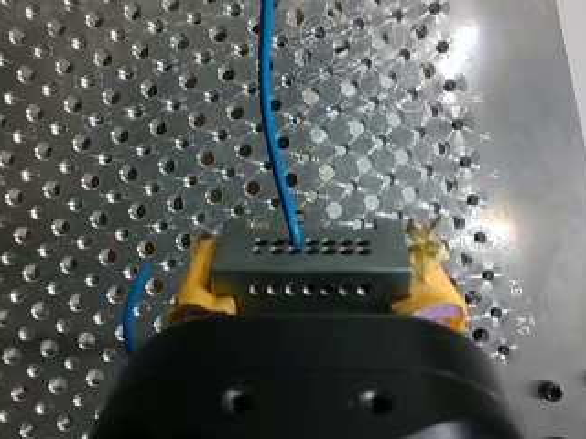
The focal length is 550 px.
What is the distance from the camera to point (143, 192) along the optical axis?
28.5 centimetres

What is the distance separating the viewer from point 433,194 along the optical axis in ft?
0.919

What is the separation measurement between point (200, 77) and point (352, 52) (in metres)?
0.079

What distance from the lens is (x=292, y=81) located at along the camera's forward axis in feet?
0.929

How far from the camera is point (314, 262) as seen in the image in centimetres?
12.3

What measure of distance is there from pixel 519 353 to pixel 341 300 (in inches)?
7.77

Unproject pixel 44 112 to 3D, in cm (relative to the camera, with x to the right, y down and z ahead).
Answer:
(-12.6, -5.5, 28.5)

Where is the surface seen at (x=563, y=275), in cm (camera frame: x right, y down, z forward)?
(13.9, 2.9, 27.9)

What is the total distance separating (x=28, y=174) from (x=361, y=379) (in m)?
0.261

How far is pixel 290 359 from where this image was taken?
0.081 m

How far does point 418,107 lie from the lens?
0.917 ft

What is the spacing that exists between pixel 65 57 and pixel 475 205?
0.222m

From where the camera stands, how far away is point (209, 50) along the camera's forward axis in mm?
282

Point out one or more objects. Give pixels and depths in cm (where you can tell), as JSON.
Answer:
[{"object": "blue cable", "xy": [270, 119]}, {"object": "black connector", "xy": [312, 258], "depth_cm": 12.4}]

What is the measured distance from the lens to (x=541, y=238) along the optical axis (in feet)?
0.916
